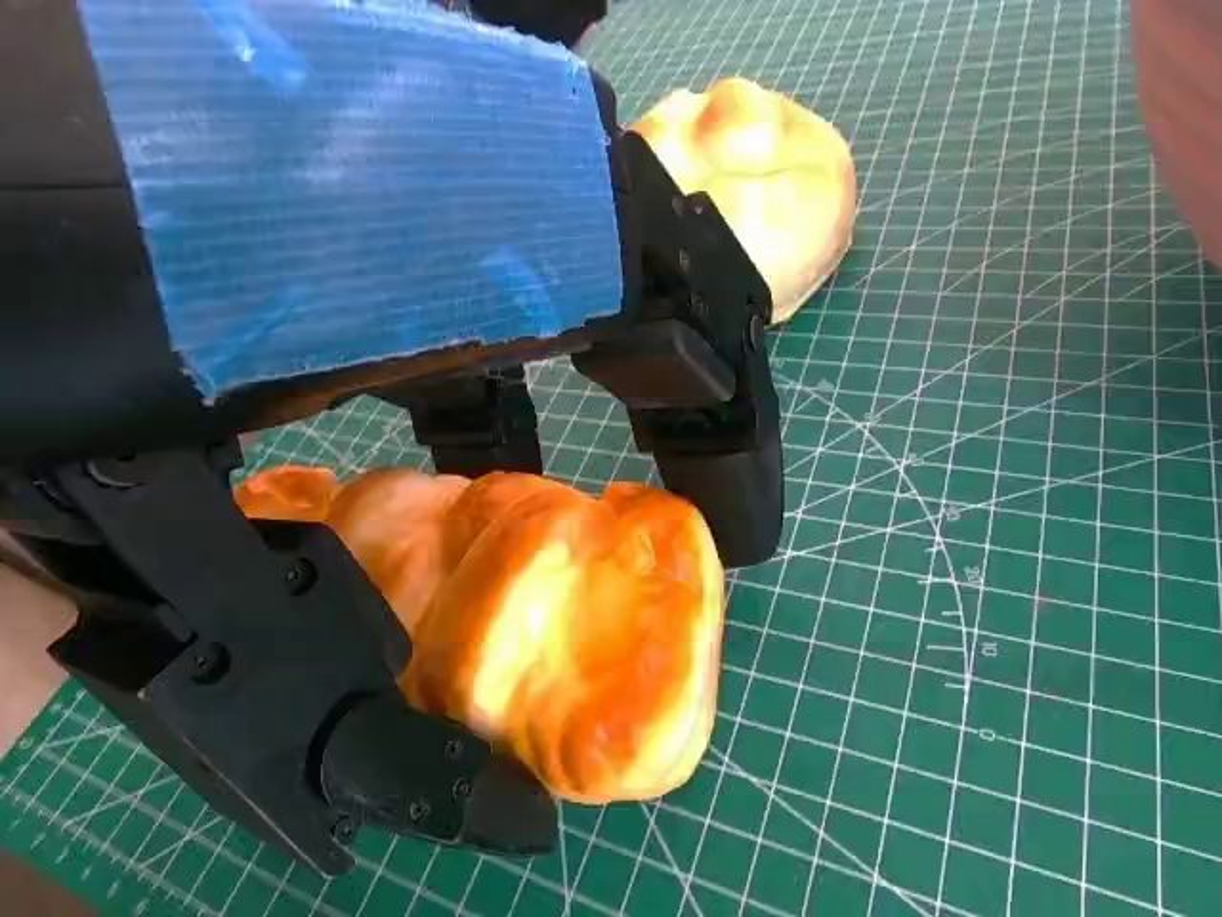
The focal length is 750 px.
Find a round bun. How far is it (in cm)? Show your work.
Pixel: (766, 176)
Edge pixels: (705, 87), (835, 267)
Size in the image = sqrt((835 - 705)**2 + (267 - 87)**2) = 222 px
True size ~ 6.2 cm
Distance from the camera = focal length * true size / size in the image = 750 * 6.2 / 222 = 20.9 cm
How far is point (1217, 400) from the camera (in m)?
0.159
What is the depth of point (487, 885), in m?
0.139
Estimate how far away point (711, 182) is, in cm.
19.2
